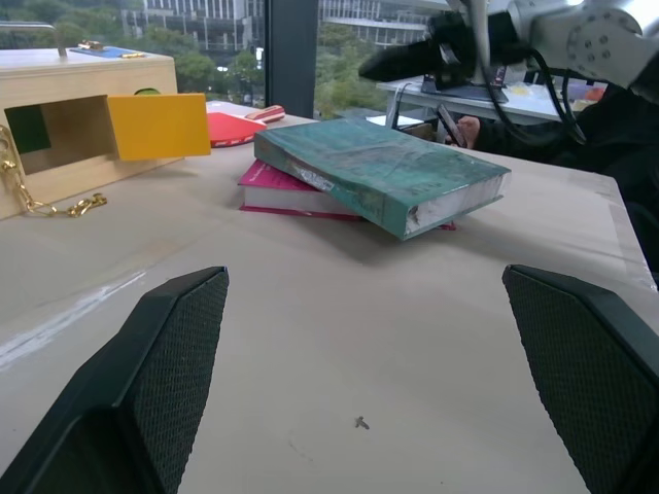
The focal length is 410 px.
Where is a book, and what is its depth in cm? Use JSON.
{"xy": [375, 171], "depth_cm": 38.9}
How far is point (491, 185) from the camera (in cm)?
40.6
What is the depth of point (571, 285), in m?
0.080
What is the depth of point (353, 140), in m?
0.471
